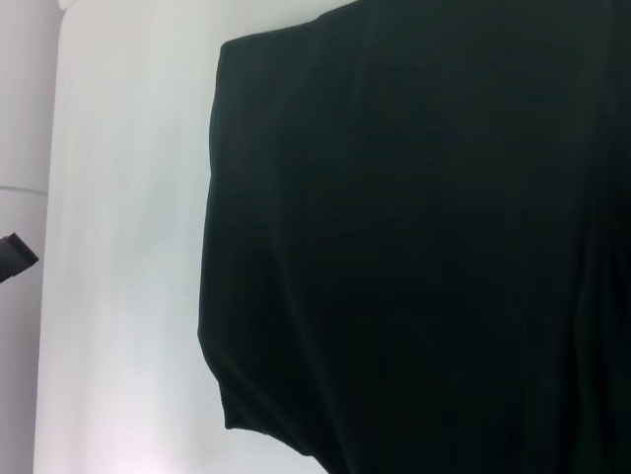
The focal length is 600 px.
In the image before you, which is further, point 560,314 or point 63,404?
point 63,404

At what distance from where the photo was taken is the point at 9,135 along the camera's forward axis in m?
0.778

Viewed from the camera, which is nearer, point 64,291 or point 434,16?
point 434,16

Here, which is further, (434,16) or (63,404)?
(63,404)

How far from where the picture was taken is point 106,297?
1.928ft

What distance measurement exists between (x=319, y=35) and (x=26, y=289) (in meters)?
0.656

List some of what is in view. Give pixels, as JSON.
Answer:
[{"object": "black shirt", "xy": [414, 248]}]

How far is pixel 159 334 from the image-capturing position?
0.498m

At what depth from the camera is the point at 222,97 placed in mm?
365

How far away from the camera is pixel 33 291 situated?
0.808 m

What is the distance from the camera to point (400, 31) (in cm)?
26.6

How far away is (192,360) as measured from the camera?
45.2 centimetres

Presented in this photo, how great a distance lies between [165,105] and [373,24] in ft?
0.912

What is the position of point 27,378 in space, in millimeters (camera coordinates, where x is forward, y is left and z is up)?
(812, 396, -189)

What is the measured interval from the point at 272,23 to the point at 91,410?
425 millimetres

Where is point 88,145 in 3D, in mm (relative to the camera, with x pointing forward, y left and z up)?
(647, 251, 99)

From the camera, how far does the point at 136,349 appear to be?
0.528 metres

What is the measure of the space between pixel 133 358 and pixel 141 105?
0.228m
